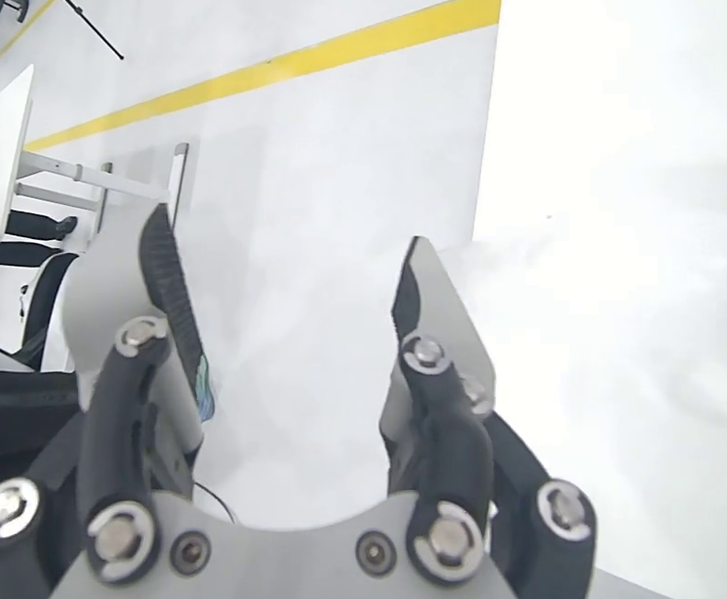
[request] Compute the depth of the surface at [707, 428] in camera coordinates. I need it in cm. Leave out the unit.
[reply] 30.8
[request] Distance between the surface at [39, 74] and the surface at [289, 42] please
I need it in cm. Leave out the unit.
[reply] 279.8
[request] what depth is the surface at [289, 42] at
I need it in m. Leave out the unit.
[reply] 1.402
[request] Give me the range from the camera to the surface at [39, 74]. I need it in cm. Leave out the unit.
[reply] 283.0
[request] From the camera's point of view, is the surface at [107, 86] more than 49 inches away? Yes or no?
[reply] yes
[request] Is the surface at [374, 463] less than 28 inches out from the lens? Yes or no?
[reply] no
